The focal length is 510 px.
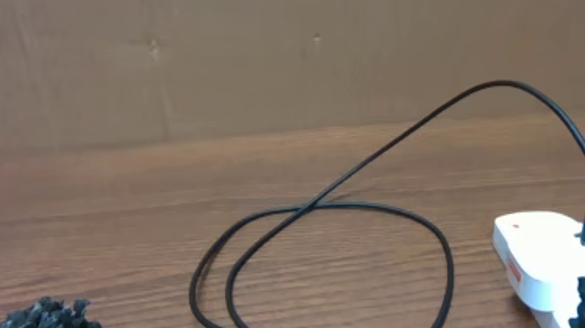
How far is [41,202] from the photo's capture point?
54.6 centimetres

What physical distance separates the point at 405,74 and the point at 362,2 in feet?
0.335

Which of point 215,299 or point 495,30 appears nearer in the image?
point 215,299

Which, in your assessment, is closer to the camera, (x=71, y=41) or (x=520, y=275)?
(x=520, y=275)

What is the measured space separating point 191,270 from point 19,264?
0.508 feet

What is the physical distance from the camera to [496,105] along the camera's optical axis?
615 millimetres

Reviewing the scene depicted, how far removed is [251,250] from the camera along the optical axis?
16.75 inches

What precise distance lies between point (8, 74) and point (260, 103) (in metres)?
0.301

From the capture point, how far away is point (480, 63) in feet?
1.956

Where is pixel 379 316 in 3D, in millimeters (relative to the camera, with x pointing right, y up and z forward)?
(60, -104, 347)

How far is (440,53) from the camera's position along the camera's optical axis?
593 mm

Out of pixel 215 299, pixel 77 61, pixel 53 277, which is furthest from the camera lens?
pixel 77 61

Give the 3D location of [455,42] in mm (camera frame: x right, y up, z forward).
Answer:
(195, 144, 586)

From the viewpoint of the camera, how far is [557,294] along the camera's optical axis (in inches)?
11.32

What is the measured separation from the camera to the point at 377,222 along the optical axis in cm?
44.4

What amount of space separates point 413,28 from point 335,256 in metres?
0.309

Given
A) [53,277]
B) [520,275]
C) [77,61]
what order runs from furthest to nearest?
[77,61]
[53,277]
[520,275]

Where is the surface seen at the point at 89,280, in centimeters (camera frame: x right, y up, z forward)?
(-15.9, -9.2, 41.9)

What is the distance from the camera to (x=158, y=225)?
48.0 cm

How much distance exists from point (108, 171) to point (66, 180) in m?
0.045

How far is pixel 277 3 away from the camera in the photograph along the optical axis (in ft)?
1.891

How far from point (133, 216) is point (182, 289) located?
5.21 inches
